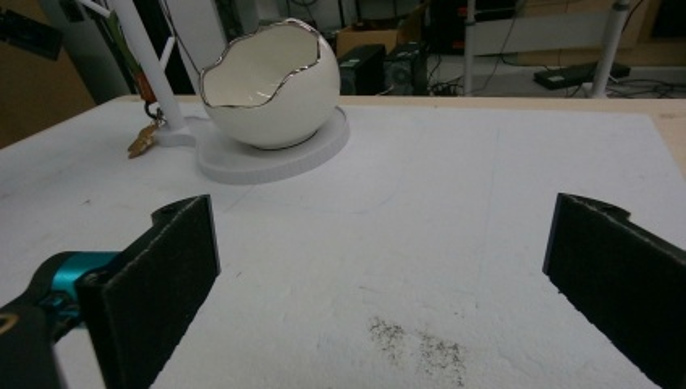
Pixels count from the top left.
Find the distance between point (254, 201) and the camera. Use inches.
The z-distance from the camera to point (254, 201) is 11.9 inches.
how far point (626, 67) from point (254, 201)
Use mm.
The distance of point (626, 67) from point (254, 201) is about 2264 millimetres.
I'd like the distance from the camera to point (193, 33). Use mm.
The camera sees point (193, 33) at a depth of 2088 millimetres.
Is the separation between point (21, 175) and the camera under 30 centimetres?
no
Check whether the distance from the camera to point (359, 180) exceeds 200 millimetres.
yes
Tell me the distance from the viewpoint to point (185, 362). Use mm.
The camera sees point (185, 362) at a depth of 188 millimetres.
